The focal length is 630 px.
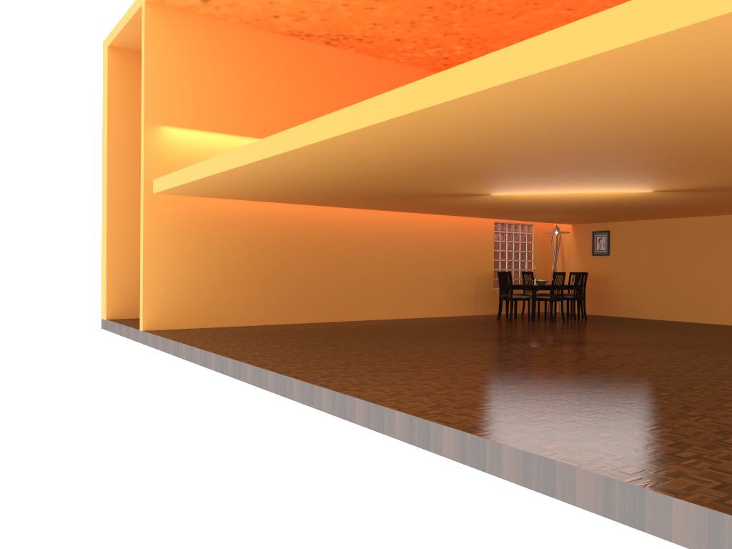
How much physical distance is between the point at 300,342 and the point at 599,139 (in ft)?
12.9

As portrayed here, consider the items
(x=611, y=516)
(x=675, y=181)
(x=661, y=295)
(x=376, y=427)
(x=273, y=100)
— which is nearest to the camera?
(x=611, y=516)

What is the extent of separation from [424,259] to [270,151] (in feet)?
19.6

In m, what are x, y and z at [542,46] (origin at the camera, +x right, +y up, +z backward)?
(0.79, 1.02, -2.83)

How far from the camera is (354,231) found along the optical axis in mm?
9929

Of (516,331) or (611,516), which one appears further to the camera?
(516,331)

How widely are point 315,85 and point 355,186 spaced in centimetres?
327

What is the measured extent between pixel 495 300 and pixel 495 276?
1.47 ft

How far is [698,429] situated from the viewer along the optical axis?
10.9 feet

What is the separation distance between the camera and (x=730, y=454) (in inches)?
113

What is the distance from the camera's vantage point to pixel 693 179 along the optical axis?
6064mm

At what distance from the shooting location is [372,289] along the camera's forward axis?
10.1 meters

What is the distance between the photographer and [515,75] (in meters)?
2.95

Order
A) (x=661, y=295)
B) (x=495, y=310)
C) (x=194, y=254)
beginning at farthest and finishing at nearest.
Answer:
(x=495, y=310) → (x=661, y=295) → (x=194, y=254)

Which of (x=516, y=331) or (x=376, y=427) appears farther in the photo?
(x=516, y=331)

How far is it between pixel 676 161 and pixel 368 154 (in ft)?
8.13

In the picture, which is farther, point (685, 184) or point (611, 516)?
point (685, 184)

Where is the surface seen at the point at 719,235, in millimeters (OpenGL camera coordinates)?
(5563, 613, -9975)

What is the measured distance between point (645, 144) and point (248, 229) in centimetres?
577

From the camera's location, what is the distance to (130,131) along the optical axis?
993 cm

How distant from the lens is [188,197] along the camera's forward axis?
841 cm

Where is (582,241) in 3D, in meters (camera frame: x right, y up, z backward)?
(4.12, 0.62, -12.07)

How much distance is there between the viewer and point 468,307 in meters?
11.3
